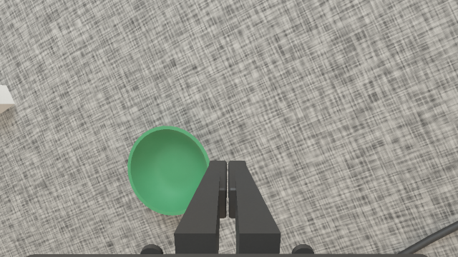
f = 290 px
Input: Does reaching the bowl at pixel (167,168) mean moving the hand left or right?
Output: left
Input: Give the vertical distance between the gripper's pointing direction and pixel (75,181) in the hand-mounted camera view.
Output: down by 0.090m
Input: Give the up/down error between the gripper's forward axis and pixel (144,241), measured in the wrist camera view.
Output: down by 0.138m
Input: Can you confirm pixel (144,241) lies to the right of the end effector? True or false?
Output: false
Input: How far to go forward till I'm level with the bowl at pixel (167,168)?
Output: approximately 0.129m
Input: What's the z-distance of pixel (144,241) from the camera?
Output: approximately 0.284m
Input: Along the approach axis only, how far from the fingertips to pixel (75,181)?
Output: approximately 0.153m
Input: Lateral offset, tool tip to pixel (75,181)?
Output: left by 0.157m
